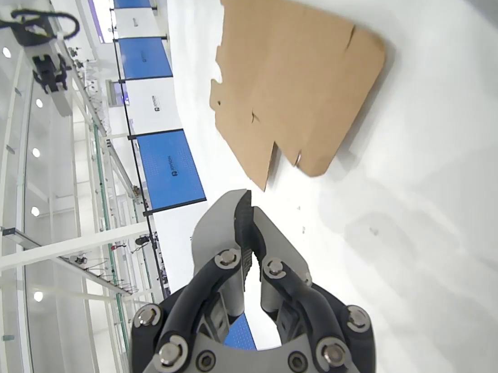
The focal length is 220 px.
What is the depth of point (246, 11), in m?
0.17
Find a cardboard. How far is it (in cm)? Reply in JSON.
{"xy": [299, 70], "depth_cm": 13.4}
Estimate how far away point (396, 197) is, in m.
0.11
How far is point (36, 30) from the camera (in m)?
0.28
